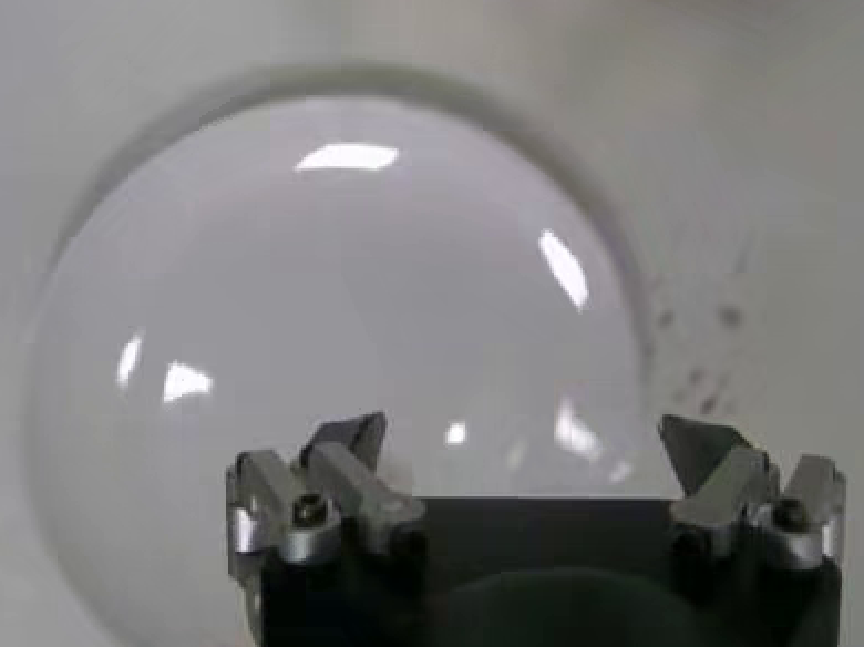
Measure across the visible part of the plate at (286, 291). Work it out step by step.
Real span: about 31.1 cm
Opposite edges: (29, 448), (612, 249)
Span in the image = sqrt((612 - 29)^2 + (448 - 249)^2) = 616 px
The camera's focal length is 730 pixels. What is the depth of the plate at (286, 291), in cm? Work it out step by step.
Depth = focal length * real span / span in the image = 730 * 31.1 / 616 = 36.9 cm
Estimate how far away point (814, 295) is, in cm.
44.7
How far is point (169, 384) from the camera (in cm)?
37.3
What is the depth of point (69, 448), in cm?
35.6
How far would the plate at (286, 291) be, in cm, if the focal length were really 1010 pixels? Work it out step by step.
Depth = focal length * real span / span in the image = 1010 * 31.1 / 616 = 51.0 cm
